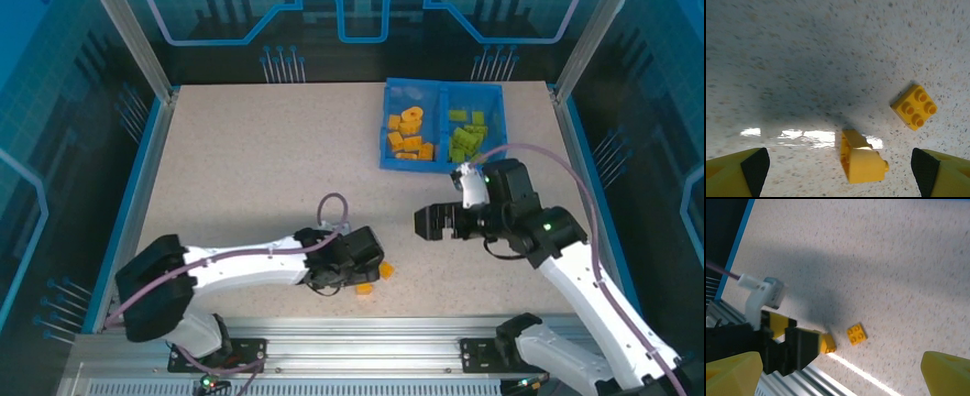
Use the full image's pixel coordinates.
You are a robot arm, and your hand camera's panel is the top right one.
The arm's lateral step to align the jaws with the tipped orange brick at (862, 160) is 0.017 m right.
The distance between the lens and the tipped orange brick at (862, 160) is 0.118 m.
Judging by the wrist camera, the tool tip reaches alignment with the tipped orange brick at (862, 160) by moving down.
